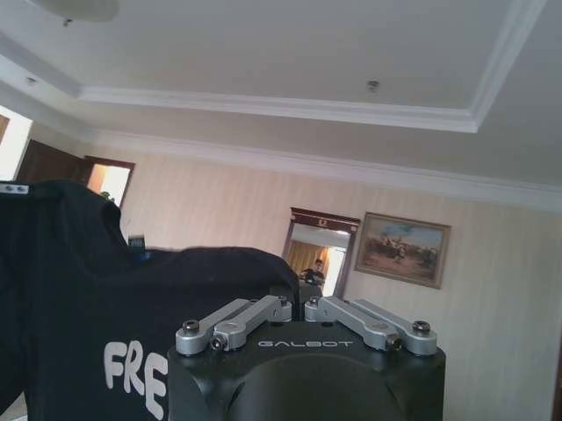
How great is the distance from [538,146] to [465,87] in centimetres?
79.5

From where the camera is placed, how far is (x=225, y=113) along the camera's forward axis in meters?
3.18

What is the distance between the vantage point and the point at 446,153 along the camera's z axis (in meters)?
2.87

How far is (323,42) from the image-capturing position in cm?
204.4

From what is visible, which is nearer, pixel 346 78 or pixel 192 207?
pixel 346 78

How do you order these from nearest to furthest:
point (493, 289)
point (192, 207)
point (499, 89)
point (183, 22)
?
point (499, 89) < point (183, 22) < point (493, 289) < point (192, 207)

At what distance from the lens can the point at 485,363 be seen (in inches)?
113.65

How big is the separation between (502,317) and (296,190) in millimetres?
2235

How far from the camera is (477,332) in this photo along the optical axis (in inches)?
116.29

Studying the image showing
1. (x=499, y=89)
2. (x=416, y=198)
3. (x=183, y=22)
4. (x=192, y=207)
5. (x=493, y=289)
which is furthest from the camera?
(x=192, y=207)

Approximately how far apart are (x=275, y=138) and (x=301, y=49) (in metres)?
1.37

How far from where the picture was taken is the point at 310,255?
353.2 cm

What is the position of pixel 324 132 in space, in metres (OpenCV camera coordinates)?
(0.423, -0.719, 3.051)

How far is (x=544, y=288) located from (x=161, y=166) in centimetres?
423.0

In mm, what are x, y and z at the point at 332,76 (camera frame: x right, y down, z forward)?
(384, -942, 2368)

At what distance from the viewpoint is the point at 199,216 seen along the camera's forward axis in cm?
407.3

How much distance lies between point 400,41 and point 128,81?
2.51 metres

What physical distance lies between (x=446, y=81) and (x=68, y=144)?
15.450 feet

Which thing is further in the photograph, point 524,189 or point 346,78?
point 524,189

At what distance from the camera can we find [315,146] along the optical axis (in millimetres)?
3450

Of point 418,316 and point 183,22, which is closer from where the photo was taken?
point 183,22

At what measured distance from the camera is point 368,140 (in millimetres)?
2999

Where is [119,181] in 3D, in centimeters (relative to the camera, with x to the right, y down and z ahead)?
(-211.0, -41.6, 461.1)
